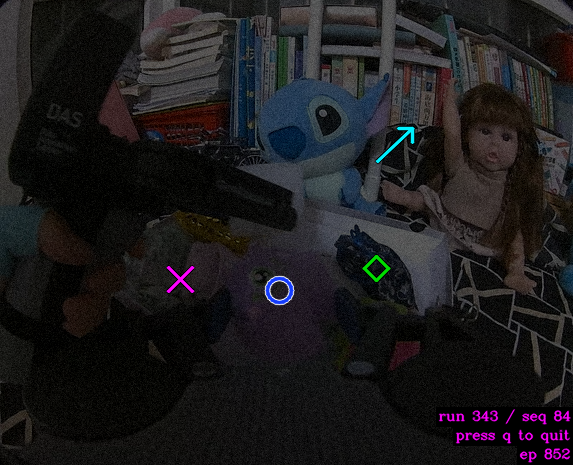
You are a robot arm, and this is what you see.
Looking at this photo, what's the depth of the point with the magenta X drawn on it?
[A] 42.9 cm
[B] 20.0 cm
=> [B]
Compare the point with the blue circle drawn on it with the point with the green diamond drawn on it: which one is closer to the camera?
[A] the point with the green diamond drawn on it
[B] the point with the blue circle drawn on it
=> [B]
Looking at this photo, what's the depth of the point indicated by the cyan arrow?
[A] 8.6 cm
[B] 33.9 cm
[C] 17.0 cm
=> [B]
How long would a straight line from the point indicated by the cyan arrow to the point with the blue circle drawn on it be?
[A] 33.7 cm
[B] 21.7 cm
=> [A]
